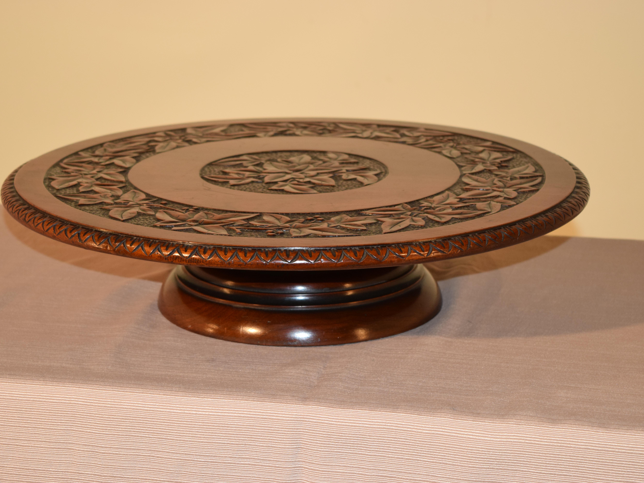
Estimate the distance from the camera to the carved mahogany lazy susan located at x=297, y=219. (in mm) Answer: 786
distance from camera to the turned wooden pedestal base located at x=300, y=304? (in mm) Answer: 835
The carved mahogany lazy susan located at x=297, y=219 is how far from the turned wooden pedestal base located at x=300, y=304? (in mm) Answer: 81
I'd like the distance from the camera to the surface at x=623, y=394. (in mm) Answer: 756
